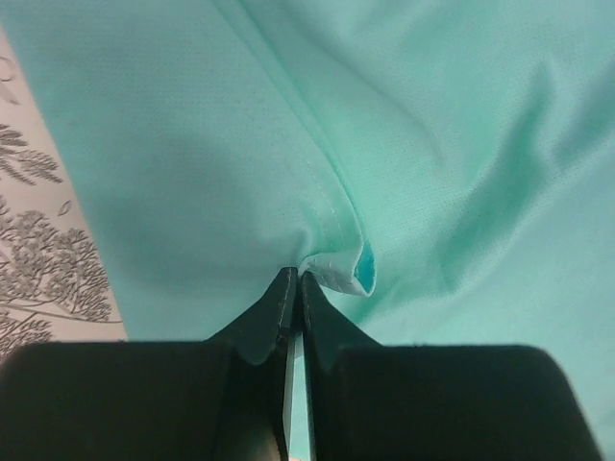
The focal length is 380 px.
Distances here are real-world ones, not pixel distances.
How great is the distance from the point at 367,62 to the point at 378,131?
0.99 inches

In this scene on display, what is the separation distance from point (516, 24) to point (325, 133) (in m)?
0.080

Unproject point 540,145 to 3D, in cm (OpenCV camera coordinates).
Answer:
(9.7, -3.6, 15.1)

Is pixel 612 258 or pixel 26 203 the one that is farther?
pixel 612 258

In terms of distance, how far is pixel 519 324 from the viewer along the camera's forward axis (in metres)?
0.190

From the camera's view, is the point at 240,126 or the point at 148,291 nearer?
the point at 240,126

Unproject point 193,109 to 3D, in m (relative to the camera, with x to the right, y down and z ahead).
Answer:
(-0.039, -0.045, 0.137)

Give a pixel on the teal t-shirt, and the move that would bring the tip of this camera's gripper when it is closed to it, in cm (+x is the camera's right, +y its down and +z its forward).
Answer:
(432,144), offset (5.4, -5.3, -0.1)

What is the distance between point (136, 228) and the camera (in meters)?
0.153

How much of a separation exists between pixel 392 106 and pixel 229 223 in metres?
0.078

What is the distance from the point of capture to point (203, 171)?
14.6 centimetres

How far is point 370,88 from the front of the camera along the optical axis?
0.139m

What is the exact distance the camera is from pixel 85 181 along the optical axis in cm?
14.4

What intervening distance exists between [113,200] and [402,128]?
0.116m

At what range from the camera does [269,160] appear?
14.5 cm

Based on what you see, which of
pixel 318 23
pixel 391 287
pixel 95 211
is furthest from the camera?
pixel 391 287

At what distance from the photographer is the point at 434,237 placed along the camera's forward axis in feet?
0.538

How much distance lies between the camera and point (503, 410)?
0.029 metres
